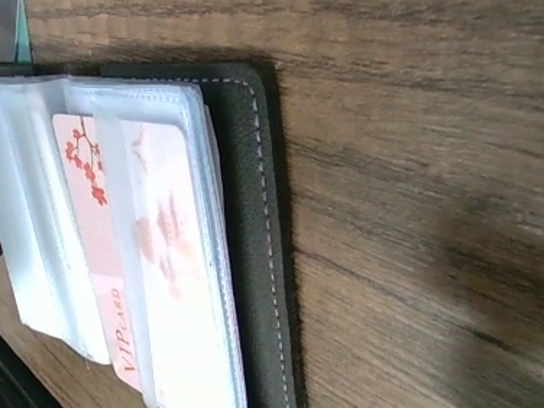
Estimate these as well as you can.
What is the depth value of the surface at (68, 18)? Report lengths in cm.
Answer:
about 15.3 cm
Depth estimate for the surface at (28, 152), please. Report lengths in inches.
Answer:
about 6.1 in
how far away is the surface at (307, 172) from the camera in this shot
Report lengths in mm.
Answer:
about 107 mm
